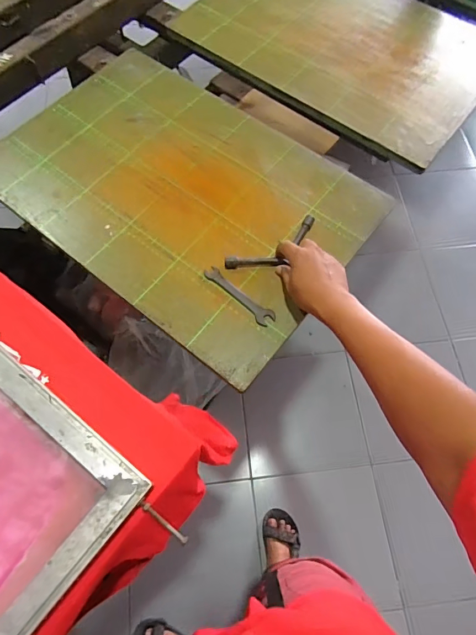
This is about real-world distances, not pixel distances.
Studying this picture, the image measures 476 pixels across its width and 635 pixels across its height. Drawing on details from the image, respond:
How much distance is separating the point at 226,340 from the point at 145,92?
49.7 cm

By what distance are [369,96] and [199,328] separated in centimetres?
55.4

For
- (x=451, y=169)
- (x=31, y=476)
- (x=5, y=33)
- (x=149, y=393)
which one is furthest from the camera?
(x=451, y=169)

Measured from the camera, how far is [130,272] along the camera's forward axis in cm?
60.8

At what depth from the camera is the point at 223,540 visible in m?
1.29

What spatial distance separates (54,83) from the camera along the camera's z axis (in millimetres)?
769

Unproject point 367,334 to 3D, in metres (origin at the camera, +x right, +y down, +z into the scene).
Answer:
(0.138, 0.018, 0.439)

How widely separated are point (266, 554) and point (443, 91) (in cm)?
128.1

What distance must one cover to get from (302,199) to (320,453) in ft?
3.22

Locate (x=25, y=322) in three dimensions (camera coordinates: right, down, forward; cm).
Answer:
(-30.0, 0.7, 57.9)

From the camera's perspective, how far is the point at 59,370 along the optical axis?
1.808 feet

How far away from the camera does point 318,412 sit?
1392mm

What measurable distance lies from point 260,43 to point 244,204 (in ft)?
1.27

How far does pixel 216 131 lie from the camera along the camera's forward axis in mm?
713

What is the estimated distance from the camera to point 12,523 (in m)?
0.47

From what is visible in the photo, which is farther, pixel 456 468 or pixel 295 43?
pixel 295 43

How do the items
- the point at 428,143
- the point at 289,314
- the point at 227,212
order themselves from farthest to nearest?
1. the point at 428,143
2. the point at 227,212
3. the point at 289,314

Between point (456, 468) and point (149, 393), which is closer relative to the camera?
point (456, 468)

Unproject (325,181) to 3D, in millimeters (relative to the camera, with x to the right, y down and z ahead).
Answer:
(142, -220, 665)

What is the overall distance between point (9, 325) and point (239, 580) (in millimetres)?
1071

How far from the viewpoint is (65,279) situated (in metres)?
1.18

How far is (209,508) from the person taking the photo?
133.2cm

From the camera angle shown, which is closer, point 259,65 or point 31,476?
point 31,476
